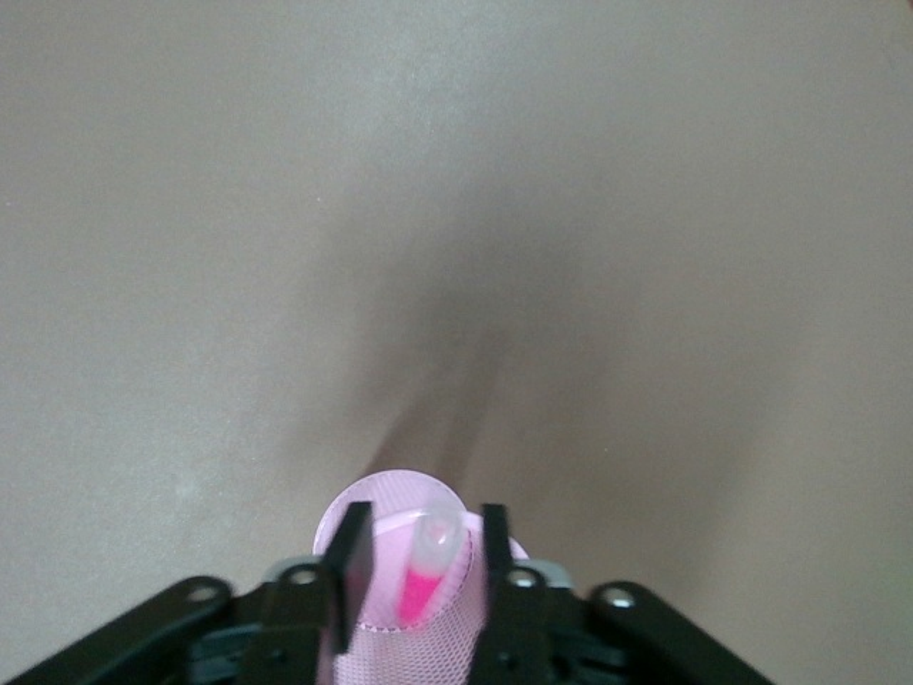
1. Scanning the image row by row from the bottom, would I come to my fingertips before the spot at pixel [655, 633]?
Nope.
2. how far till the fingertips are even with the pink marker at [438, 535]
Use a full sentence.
The approach-axis offset between the TCP and the pink marker at [438, 535] is 1.2 in.
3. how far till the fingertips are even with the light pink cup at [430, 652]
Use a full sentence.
The approach-axis offset between the TCP and the light pink cup at [430, 652] is 1.1 in.
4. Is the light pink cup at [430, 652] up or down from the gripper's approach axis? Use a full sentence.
In gripper coordinates, the vertical direction toward the light pink cup at [430, 652] is down.
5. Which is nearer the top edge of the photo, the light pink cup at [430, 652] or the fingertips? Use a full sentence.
The fingertips are nearer the top of the photo than the light pink cup at [430, 652].
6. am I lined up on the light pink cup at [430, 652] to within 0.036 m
Nope.
